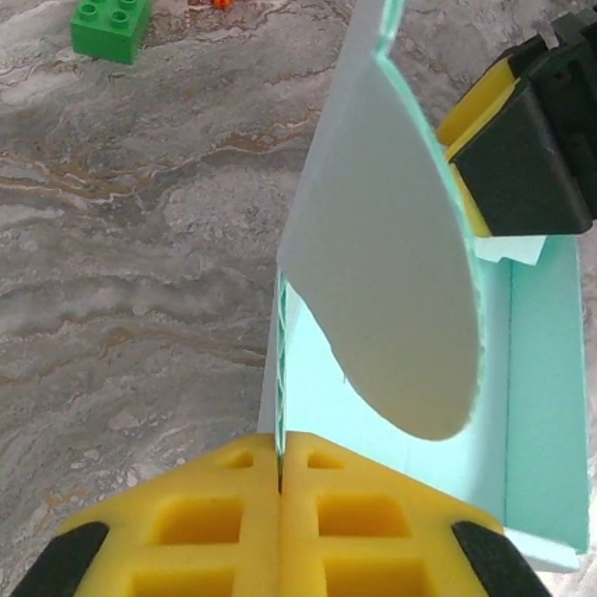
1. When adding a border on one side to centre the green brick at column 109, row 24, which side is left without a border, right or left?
right
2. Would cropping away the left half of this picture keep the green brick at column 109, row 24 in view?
no
